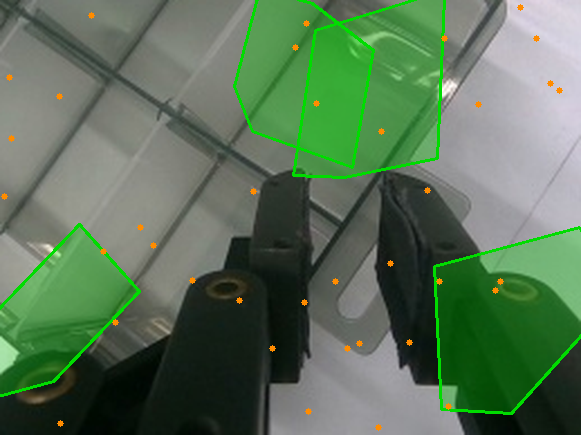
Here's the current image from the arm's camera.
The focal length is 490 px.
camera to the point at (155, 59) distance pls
The depth is 16 cm.
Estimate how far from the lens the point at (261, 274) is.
Estimated at 8 cm.
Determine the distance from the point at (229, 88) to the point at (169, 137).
Estimated: 2 cm.
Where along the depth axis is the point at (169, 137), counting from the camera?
It's 12 cm away.
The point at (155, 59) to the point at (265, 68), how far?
They're about 4 cm apart.
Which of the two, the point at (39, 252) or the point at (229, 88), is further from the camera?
The point at (39, 252) is farther.
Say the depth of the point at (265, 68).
I'd say 14 cm.
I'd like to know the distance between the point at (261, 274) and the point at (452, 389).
Straight line: 8 cm.
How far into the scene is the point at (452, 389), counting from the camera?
The point at (452, 389) sits about 13 cm away.
